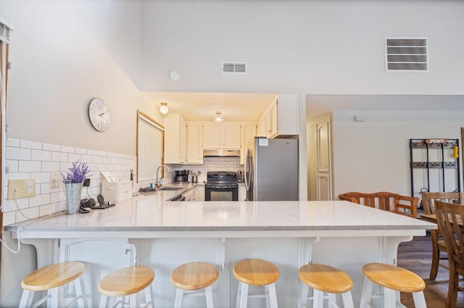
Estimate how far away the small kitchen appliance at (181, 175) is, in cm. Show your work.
Opposite edges: (174, 172), (189, 172)
Real size ≈ 30.6 cm
Size in pixels = 189 − 174 = 15 px
Focal length ≈ 210 px
Depth = focal length × real size ÷ size in pixels = 210 × 30.6 ÷ 15 = 428.4 cm
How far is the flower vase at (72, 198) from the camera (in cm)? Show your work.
Opposite edges: (73, 183), (73, 214)
Real size ≈ 21.1 cm
Size in pixels = 214 − 183 = 31 px
Depth = focal length × real size ÷ size in pixels = 210 × 21.1 ÷ 31 = 142.9 cm
